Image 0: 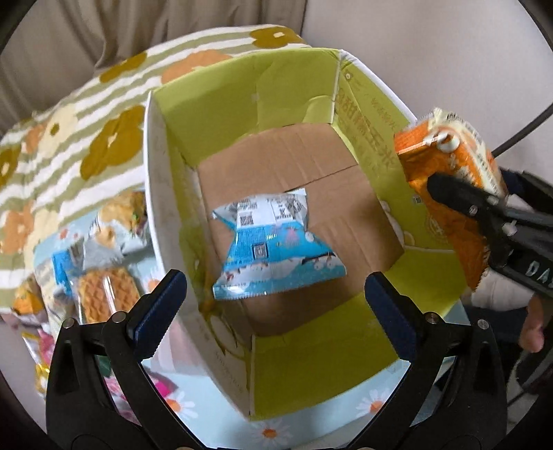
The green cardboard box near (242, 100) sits 26.2cm from the camera.
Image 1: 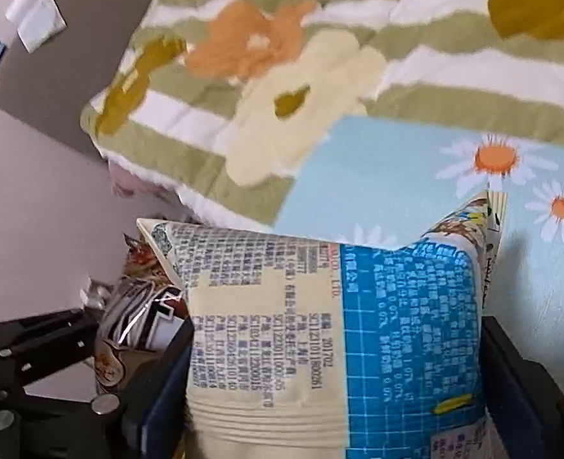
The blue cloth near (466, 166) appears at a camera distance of 20.9cm.
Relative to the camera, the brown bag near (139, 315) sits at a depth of 13.2cm.
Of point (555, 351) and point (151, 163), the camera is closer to point (555, 351).
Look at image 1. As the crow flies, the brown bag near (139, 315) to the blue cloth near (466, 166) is 18.8cm.
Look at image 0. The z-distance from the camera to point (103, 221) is 19.2cm.
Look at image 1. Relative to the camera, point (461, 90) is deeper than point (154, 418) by 33.0cm.
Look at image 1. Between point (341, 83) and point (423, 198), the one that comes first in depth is point (423, 198).
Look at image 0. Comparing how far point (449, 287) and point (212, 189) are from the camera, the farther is point (212, 189).
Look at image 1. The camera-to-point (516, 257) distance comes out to 17.6cm.
